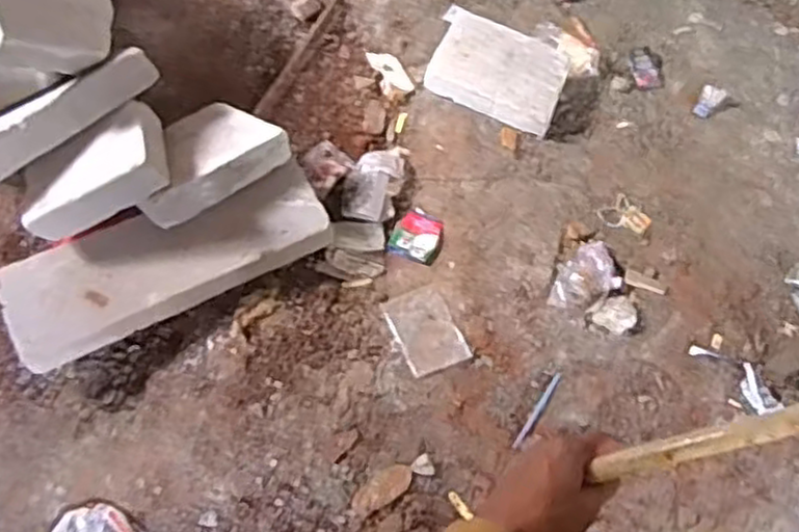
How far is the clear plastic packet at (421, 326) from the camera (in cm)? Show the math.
Edges: (405, 292), (445, 370)
Physical size: about 16.9 cm
Size in the image = sqrt((445 - 405)^2 + (370 - 292)^2) = 88 px
Focal length: about 760 px
Depth = focal length * physical size / size in the image = 760 * 16.9 / 88 = 146.0 cm
